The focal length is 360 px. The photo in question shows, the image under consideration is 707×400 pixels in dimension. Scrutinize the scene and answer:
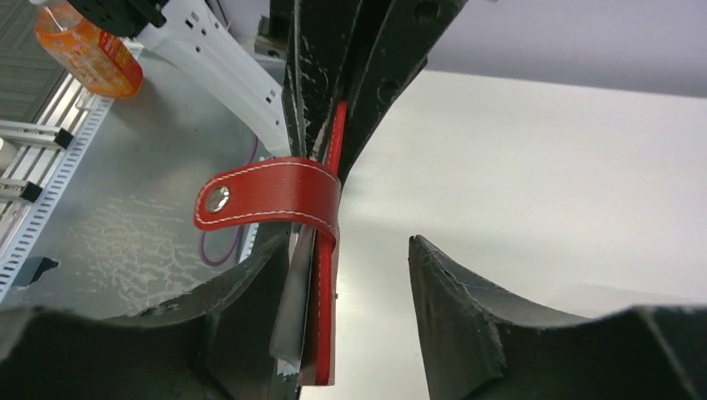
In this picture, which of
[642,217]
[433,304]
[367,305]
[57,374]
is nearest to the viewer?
[57,374]

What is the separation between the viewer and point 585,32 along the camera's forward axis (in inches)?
23.25

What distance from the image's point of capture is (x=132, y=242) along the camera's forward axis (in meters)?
0.558

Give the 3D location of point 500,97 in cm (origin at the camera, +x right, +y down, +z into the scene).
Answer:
(26.6, -18.6, 64.2)

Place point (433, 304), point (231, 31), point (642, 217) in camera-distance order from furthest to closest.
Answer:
point (231, 31)
point (642, 217)
point (433, 304)

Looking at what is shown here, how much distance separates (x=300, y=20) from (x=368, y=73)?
29mm

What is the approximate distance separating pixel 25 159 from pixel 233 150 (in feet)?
1.218

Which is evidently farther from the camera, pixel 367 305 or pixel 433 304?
pixel 367 305

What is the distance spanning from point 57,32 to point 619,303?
90.9cm

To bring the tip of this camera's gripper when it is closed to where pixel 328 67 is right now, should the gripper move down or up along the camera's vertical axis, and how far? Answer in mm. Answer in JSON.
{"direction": "up", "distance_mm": 65}

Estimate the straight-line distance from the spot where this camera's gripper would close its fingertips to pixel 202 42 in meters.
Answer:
0.305

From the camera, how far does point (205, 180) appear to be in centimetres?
59.9

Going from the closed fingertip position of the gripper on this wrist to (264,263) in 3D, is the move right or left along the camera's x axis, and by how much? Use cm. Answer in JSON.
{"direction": "left", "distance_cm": 2.5}

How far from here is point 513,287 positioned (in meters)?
0.507

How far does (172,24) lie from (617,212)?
0.637m

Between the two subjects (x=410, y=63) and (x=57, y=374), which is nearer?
(x=57, y=374)

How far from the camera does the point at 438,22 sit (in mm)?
115

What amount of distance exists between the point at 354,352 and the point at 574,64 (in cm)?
62.6

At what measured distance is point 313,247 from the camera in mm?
122

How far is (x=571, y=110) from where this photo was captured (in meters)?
0.622

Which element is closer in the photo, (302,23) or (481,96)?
(302,23)

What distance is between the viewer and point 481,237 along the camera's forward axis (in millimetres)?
539

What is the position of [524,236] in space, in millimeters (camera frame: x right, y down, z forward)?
(259, 52, 536)

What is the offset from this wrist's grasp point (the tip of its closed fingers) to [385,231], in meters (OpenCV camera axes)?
(0.053, 0.029, 0.401)

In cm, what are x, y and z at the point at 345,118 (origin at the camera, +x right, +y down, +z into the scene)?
(-0.2, -3.3, 14.4)

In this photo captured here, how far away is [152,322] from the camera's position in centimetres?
6.1

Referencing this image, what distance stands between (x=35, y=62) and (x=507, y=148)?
2284 mm
